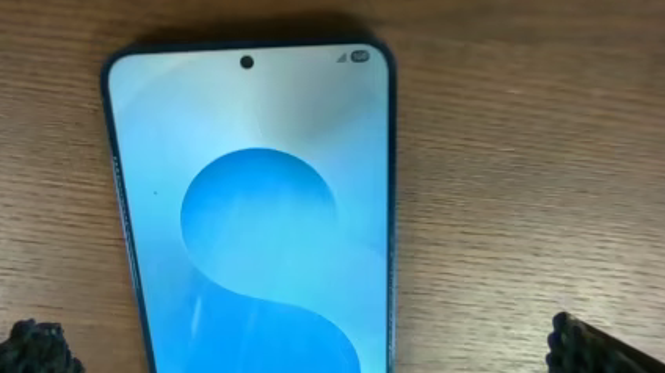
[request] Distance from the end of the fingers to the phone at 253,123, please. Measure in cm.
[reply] Around 6.2 centimeters to the phone at 253,123.
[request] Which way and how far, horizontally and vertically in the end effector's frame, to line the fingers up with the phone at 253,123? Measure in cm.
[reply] Shift 1.5 centimeters to the left and 2.4 centimeters up.
